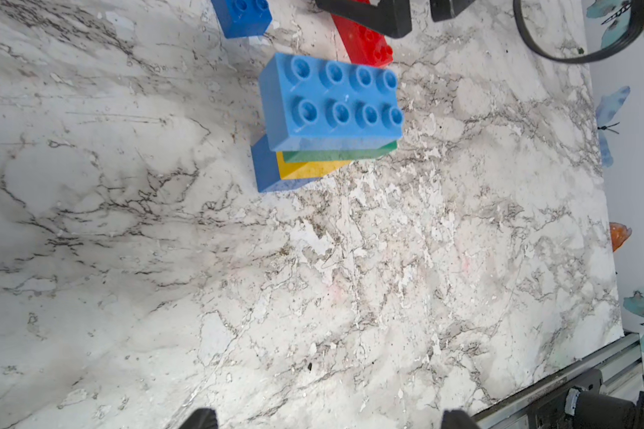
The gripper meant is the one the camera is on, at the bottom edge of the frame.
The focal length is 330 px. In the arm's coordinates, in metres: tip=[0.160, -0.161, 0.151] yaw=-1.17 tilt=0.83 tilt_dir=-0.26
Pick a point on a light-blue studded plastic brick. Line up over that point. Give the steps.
Light-blue studded plastic brick: at (330, 103)
Going straight down, the gripper lands at: (203, 349)
Error right in the picture ~ 0.017 m
Error up in the picture ~ 0.108 m
Picture right, in the arm's axes = (cos(yaw), sin(yaw)) = (cos(-1.17), sin(-1.17)) = (0.390, -0.921)
Picture up, in the arm's axes = (-sin(yaw), cos(yaw)) = (0.921, 0.390)
Move = error right * picture right + error up * picture up = 0.017 * (0.390, -0.921) + 0.108 * (0.921, 0.390) = (0.106, 0.026) m
Target = tip + move = (0.160, -0.161) + (0.106, 0.026) = (0.266, -0.135) m
Distance to move = sqrt(0.106**2 + 0.026**2) = 0.109 m
Lined up before moving (within 0.02 m)? 0.109 >= 0.02, so no
